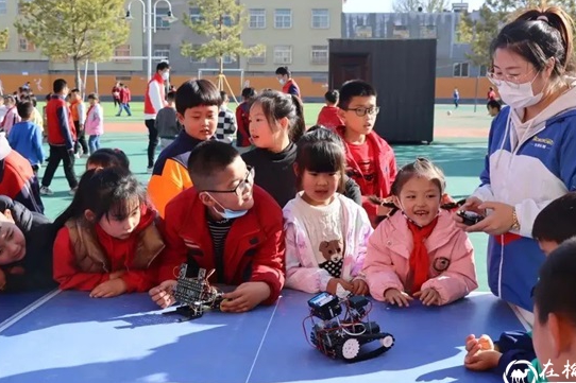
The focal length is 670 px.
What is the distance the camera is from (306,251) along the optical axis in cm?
291

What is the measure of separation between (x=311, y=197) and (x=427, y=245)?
567 mm

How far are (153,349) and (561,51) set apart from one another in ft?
5.93

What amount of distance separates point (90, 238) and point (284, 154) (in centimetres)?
108

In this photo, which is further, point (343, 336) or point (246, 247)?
point (246, 247)

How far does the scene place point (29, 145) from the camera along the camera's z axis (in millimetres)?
7895

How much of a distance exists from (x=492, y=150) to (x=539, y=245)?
2.13ft

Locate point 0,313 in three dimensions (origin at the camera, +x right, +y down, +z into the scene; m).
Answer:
(-1.14, 0.49, 2.67)

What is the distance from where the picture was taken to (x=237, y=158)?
274 cm

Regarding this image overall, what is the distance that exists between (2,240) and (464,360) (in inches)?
75.5

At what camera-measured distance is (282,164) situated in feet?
11.3

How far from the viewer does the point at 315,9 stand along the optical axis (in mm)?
42458

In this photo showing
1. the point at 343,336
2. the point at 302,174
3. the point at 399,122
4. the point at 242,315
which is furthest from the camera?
the point at 399,122

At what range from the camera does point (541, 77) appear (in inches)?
96.5

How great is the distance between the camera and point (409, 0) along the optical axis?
4996 centimetres

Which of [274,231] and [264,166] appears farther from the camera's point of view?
[264,166]

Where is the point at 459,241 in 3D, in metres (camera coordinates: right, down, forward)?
(0.71, 0.21, 2.77)

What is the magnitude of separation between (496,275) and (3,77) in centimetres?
4371

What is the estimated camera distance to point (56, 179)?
9807mm

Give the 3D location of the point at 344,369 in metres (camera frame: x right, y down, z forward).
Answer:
(0.17, 0.54, 2.04)

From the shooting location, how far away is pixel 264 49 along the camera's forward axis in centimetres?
4095

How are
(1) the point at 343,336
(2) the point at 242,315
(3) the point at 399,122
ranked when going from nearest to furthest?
(1) the point at 343,336, (2) the point at 242,315, (3) the point at 399,122

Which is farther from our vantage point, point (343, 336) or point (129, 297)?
point (129, 297)
